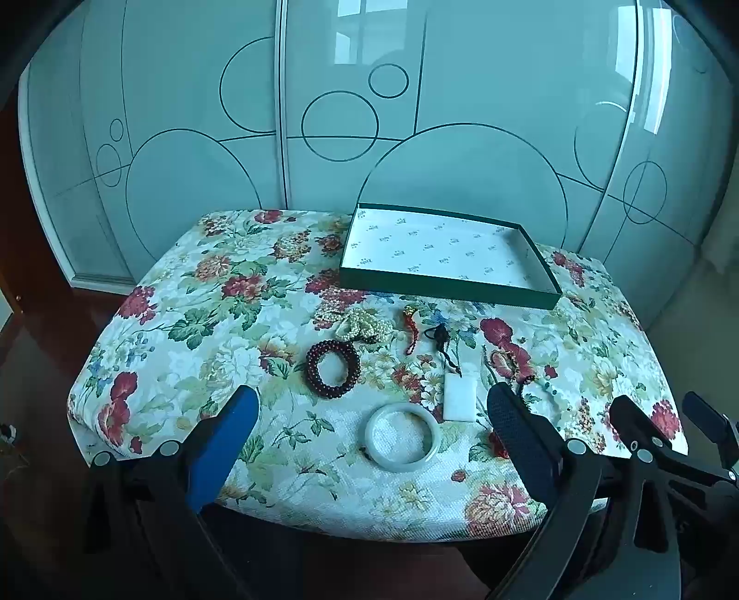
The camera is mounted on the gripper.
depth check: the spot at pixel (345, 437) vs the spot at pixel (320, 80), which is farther Given the spot at pixel (345, 437) and the spot at pixel (320, 80), the farther one from the lens is the spot at pixel (320, 80).
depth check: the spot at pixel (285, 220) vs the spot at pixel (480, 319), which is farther Given the spot at pixel (285, 220) and the spot at pixel (480, 319), the farther one from the lens is the spot at pixel (285, 220).
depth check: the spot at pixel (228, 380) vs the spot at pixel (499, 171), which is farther Given the spot at pixel (228, 380) and the spot at pixel (499, 171), the farther one from the lens is the spot at pixel (499, 171).
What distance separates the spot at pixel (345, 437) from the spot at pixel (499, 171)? The spot at pixel (499, 171) lies at a distance from the spot at pixel (345, 437) of about 544 millimeters.
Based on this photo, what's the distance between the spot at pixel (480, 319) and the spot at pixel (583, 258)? The estimated distance from the spot at pixel (583, 258) to the spot at pixel (480, 319) is 403 millimeters.
